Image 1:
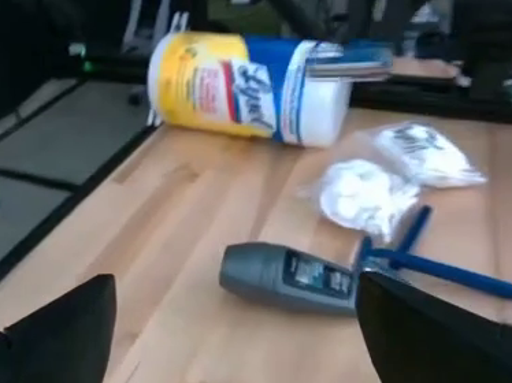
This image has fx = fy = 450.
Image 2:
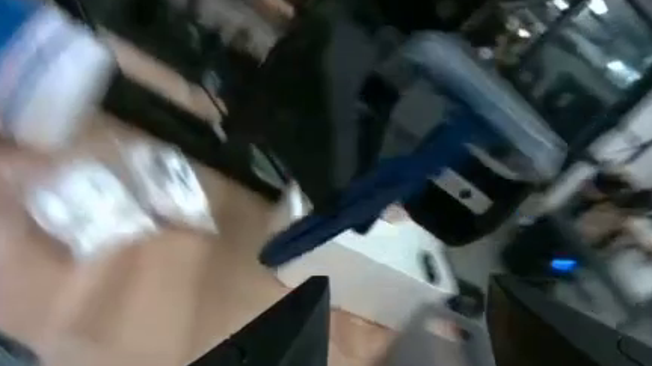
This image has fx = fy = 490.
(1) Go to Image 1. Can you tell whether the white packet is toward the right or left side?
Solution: right
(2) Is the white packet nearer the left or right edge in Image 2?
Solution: left
